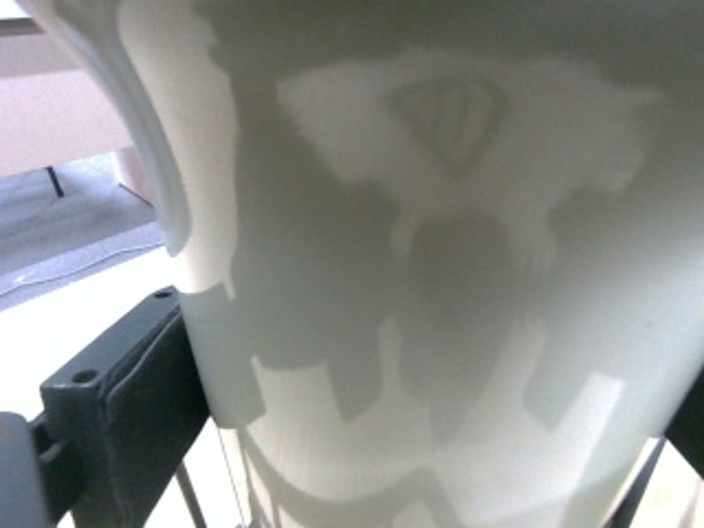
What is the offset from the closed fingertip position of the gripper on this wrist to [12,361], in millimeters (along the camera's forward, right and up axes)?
(166, -207, -47)

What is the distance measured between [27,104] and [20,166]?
0.171 meters

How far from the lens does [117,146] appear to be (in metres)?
1.508

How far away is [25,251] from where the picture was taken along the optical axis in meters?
1.662

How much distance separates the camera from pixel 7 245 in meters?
1.697

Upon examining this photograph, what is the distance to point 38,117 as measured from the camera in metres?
1.324

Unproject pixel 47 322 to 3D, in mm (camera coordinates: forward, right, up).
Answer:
(307, -188, -36)

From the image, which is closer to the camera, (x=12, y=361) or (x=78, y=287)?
(x=12, y=361)

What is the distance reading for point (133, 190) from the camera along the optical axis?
78.89 inches

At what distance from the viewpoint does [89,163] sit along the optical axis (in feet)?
7.494

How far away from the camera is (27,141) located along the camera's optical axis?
1339 millimetres

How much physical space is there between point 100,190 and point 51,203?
181 mm

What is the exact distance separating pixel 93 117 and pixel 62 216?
2.030 feet

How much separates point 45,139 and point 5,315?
4.175ft

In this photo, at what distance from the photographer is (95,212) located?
1896 millimetres

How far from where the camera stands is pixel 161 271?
353 millimetres

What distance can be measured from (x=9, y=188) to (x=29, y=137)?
0.929 metres

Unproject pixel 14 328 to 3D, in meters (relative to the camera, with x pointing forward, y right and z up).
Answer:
(0.302, -0.204, -0.039)

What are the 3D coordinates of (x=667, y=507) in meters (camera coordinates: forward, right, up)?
(0.191, 0.133, -0.103)

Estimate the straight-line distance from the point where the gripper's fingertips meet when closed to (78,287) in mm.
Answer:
304

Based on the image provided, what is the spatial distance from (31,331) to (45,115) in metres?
1.285
